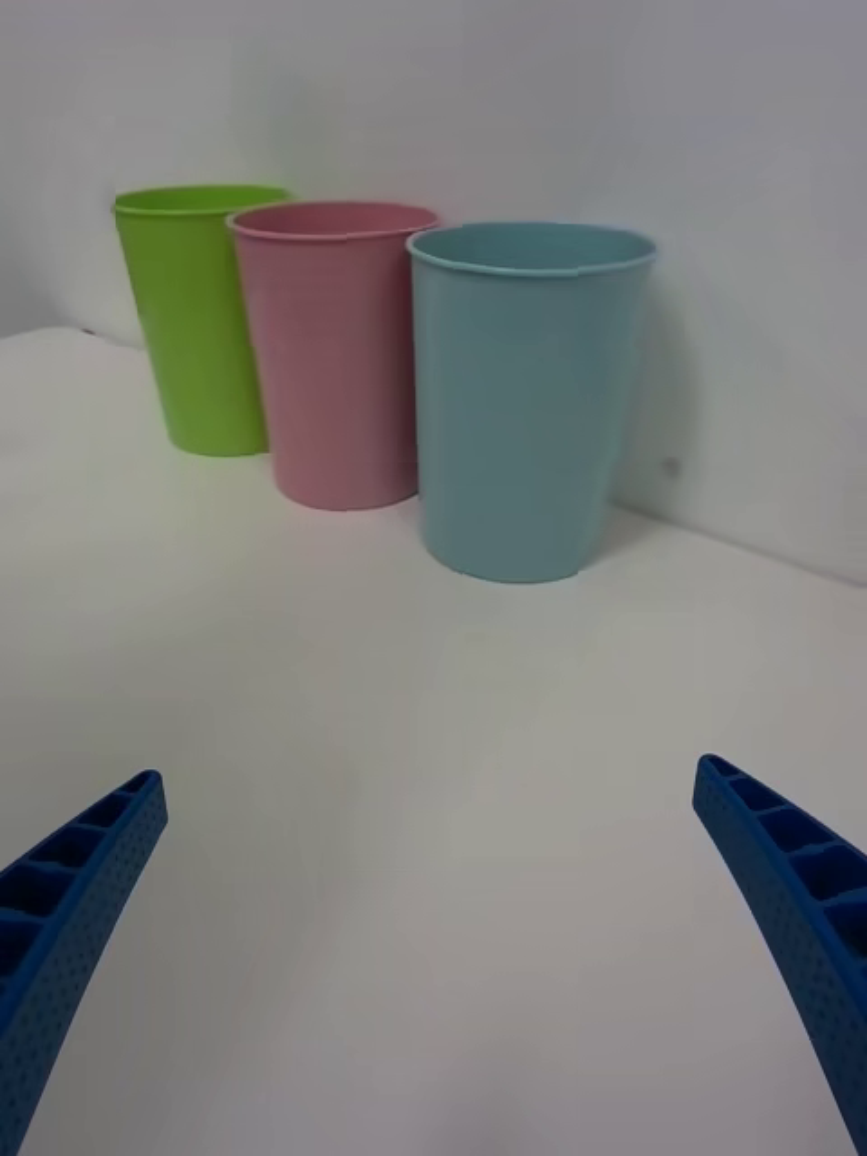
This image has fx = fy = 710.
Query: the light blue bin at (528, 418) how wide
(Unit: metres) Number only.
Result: 0.149
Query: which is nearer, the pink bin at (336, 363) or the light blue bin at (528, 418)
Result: light blue bin
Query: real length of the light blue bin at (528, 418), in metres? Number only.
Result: 0.265
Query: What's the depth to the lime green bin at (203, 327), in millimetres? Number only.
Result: 627
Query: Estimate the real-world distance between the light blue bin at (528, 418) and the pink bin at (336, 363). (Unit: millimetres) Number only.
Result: 171
